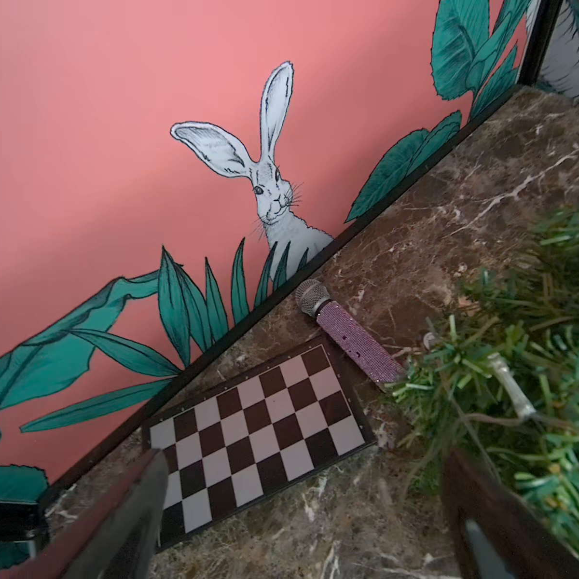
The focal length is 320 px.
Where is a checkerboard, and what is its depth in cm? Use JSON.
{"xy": [248, 439], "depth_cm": 40.4}
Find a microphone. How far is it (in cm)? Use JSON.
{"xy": [357, 342], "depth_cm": 43.1}
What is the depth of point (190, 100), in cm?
33.8
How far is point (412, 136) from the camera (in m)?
0.612
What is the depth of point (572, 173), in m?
0.544
